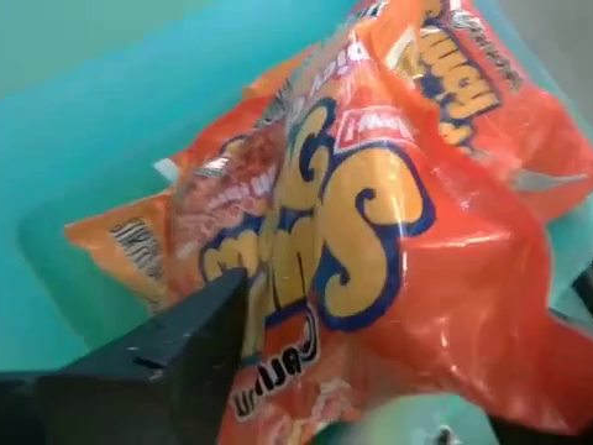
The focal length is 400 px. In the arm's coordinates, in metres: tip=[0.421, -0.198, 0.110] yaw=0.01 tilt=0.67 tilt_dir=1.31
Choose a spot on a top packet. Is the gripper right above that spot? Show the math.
Top packet: at (395, 235)
Spot straight below the gripper: (357, 291)
Offset right in the picture: about -0.006 m (as if seen from straight overhead; perspective puts the point's pixel right of the landing spot)
Offset up in the picture: about 0.004 m
Picture right, in the arm's axes = (cos(yaw), sin(yaw)) = (cos(0.01), sin(0.01)) = (1.000, 0.010)
Picture up, in the arm's axes = (-sin(yaw), cos(yaw)) = (-0.010, 1.000)
Move = offset right * picture right + offset up * picture up = -0.006 * (1.000, 0.010) + 0.004 * (-0.010, 1.000) = (-0.006, 0.004) m
New position = tip + move = (0.421, -0.198) + (-0.006, 0.004) = (0.415, -0.194) m
Distance to move = sqrt((-0.006)^2 + 0.004^2) = 0.007 m
Lined up (within 0.02 m)? 0.007 < 0.02, so yes
